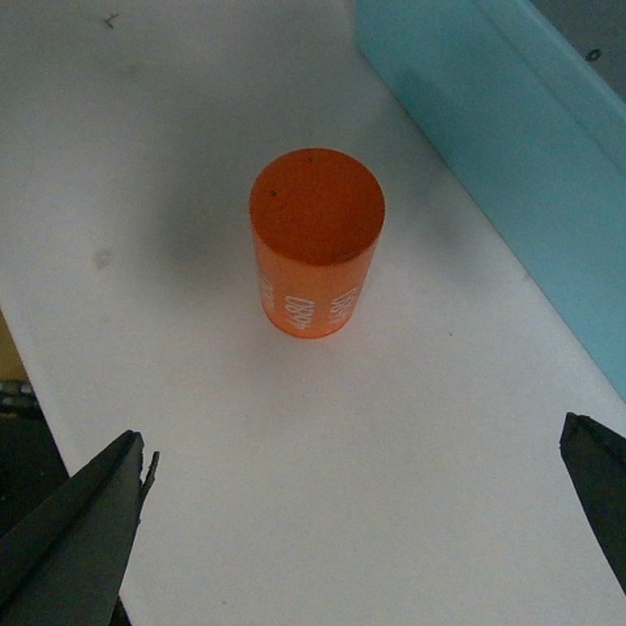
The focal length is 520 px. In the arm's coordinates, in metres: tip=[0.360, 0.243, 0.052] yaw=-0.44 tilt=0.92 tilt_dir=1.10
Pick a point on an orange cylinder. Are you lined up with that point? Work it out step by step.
Orange cylinder: pixel (317, 202)
Going straight down, the gripper lands at: (291, 490)
Error right in the picture ~ 0.002 m
Error up in the picture ~ 0.084 m
Picture right, in the arm's axes = (cos(yaw), sin(yaw)) = (cos(-0.44), sin(-0.44)) = (0.905, -0.426)
Picture up, in the arm's axes = (-sin(yaw), cos(yaw)) = (0.426, 0.905)
Move = error right * picture right + error up * picture up = 0.002 * (0.905, -0.426) + 0.084 * (0.426, 0.905) = (0.038, 0.075) m
New position = tip + move = (0.360, 0.243) + (0.038, 0.075) = (0.398, 0.318) m
Length of the move = sqrt(0.038**2 + 0.075**2) = 0.084 m
Lined up (within 0.02 m)? 0.084 >= 0.02, so no
